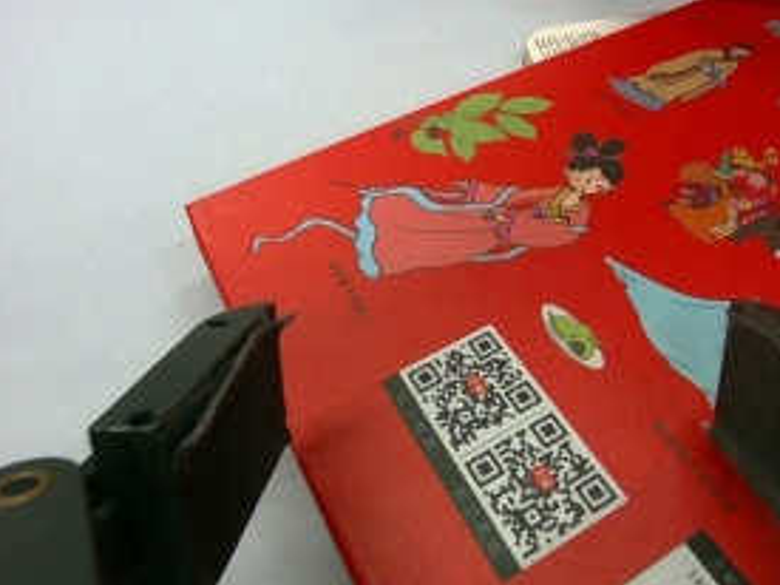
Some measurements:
What's the actual width across the QR code at 526,481? -> 2.4 centimeters
How long is the QR code at 526,481, measured along its longest visible side? -> 4.2 centimeters
